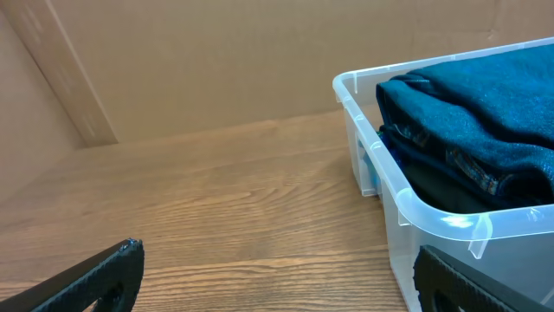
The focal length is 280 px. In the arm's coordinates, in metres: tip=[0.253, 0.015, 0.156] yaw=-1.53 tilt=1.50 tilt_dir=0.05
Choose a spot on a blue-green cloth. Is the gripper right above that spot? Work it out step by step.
Blue-green cloth: pixel (468, 107)
Where the gripper would land: below the picture
Gap right in the picture ≈ 0.154 m
Gap up in the picture ≈ 0.154 m
Picture right, in the arm's axes = (cos(yaw), sin(yaw)) = (cos(-1.53), sin(-1.53)) = (0.041, -0.999)
Picture up, in the arm's axes = (-sin(yaw), cos(yaw)) = (0.999, 0.041)
Move = gap right × picture right + gap up × picture up = 0.154 × (0.041, -0.999) + 0.154 × (0.999, 0.041) = (0.160, -0.148) m
New position = tip + move = (0.253, 0.015) + (0.160, -0.148) = (0.413, -0.133) m
Length of the move = √(0.160² + (-0.148)²) = 0.218 m
Lined up (within 0.02 m)? 0.218 ≥ 0.02, so no
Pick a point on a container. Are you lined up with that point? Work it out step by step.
Container: pixel (448, 230)
Where the gripper would land: below the picture
Gap right in the picture ≈ 0.077 m
Gap up in the picture ≈ 0.033 m
Picture right, in the arm's axes = (cos(yaw), sin(yaw)) = (cos(-1.53), sin(-1.53)) = (0.041, -0.999)
Picture up, in the arm's axes = (-sin(yaw), cos(yaw)) = (0.999, 0.041)
Move = gap right × picture right + gap up × picture up = 0.077 × (0.041, -0.999) + 0.033 × (0.999, 0.041) = (0.036, -0.076) m
New position = tip + move = (0.253, 0.015) + (0.036, -0.076) = (0.289, -0.061) m
Length of the move = √(0.036² + (-0.076)²) = 0.084 m
Lined up (within 0.02 m)? 0.084 ≥ 0.02, so no
